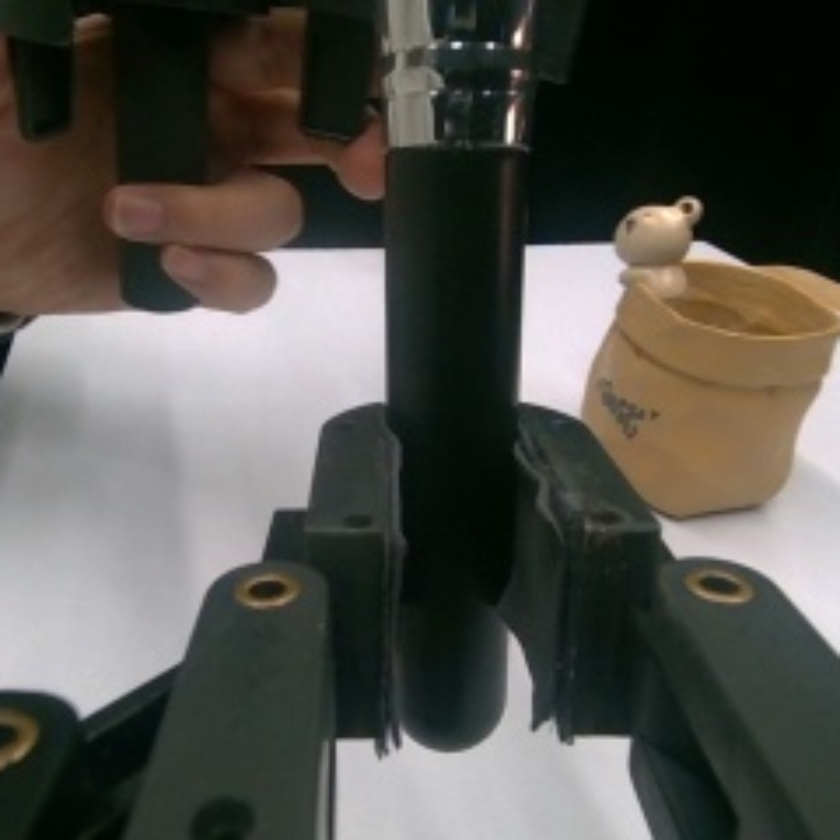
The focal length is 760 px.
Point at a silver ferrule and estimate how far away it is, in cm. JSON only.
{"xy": [460, 50], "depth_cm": 7.7}
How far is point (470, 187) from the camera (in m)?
0.076
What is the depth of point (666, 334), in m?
0.262
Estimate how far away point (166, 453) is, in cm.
30.1
